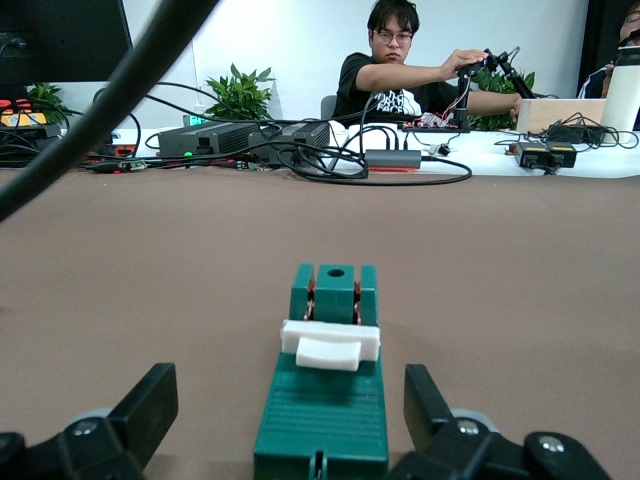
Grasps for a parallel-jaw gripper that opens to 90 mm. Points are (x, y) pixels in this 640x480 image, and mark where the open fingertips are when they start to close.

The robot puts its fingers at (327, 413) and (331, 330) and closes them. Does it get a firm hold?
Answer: Yes

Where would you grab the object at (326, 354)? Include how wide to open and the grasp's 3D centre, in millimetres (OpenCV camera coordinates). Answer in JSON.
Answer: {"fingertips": [[253, 364], [408, 366]], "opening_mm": 62, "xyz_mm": [3, 48, 154]}

